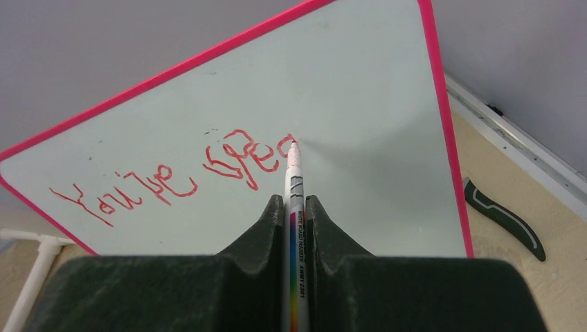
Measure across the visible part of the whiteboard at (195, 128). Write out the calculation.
Actual span ≈ 27.6 cm
Edge pixels: (53, 128), (450, 128)
Apparent span = 450 - 53 = 397 px
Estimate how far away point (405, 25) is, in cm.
15.5
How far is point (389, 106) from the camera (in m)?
0.183
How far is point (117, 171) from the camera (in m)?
0.236
